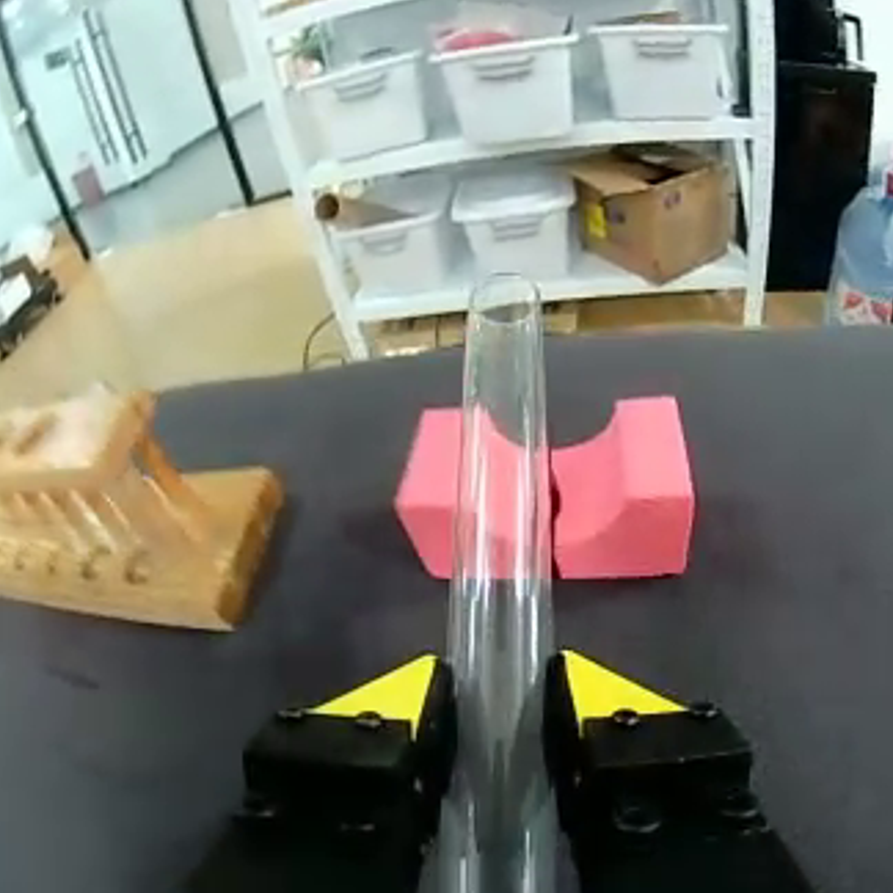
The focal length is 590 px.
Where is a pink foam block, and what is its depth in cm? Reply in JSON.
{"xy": [621, 525], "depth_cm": 16.2}
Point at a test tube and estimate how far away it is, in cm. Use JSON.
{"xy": [500, 819], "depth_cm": 9.1}
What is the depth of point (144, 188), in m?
3.09
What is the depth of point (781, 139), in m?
1.26
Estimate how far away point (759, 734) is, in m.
0.14
